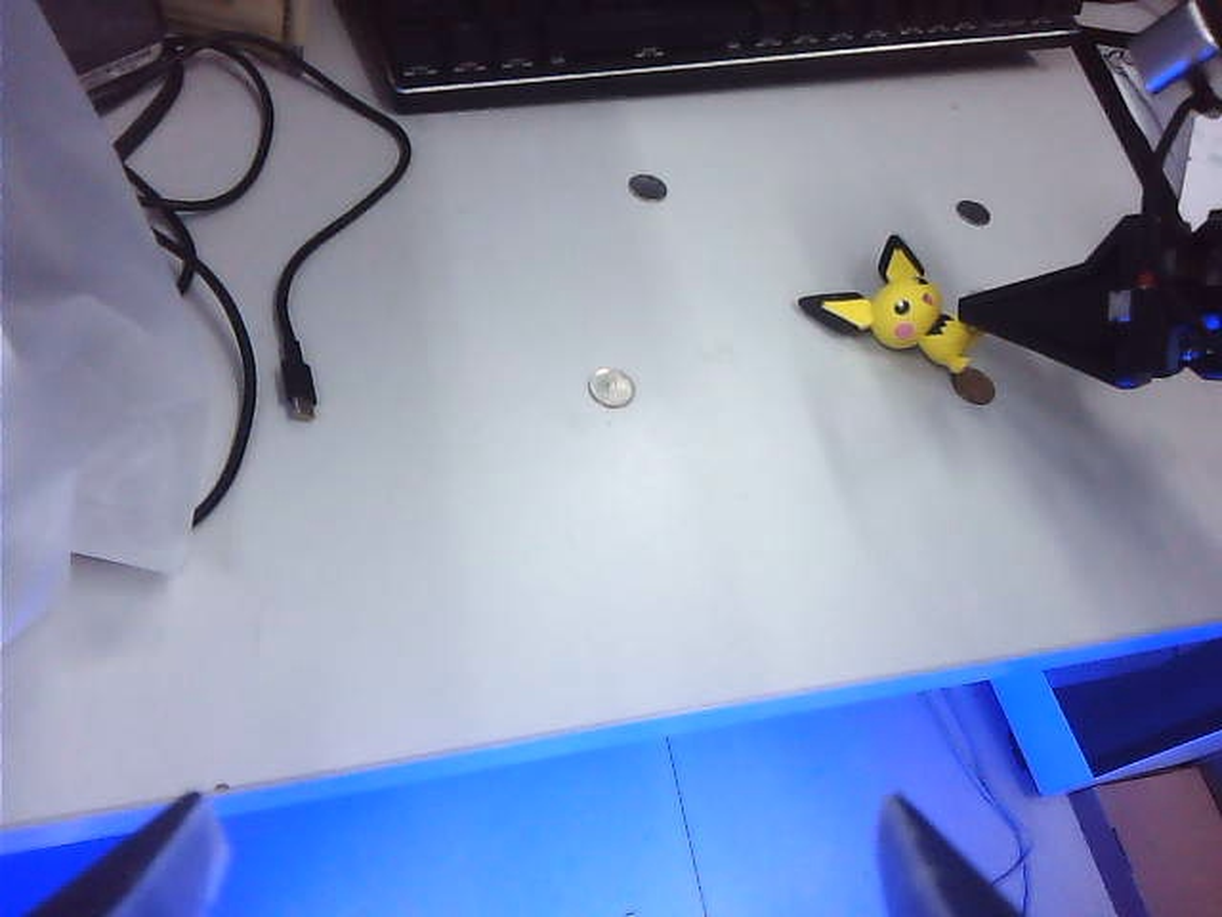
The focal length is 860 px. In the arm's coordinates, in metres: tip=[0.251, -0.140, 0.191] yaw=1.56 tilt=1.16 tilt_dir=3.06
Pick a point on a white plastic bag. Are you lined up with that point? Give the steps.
White plastic bag: pixel (104, 405)
Where the gripper would land if lowered vertically: below the picture
Error right in the picture: about -0.136 m
Error up in the picture: about 0.148 m
Picture right, in the arm's axes = (cos(yaw), sin(yaw)) = (cos(1.56), sin(1.56)) = (0.011, 1.000)
Picture up, in the arm's axes = (-sin(yaw), cos(yaw)) = (-1.000, 0.011)
Move = error right * picture right + error up * picture up = -0.136 * (0.011, 1.000) + 0.148 * (-1.000, 0.011) = (-0.149, -0.134) m
Target = tip + move = (0.251, -0.140) + (-0.149, -0.134) = (0.102, -0.274) m
Length of the move = sqrt((-0.149)^2 + (-0.134)^2) = 0.200 m
Lined up (within 0.02 m)? 0.200 >= 0.02, so no
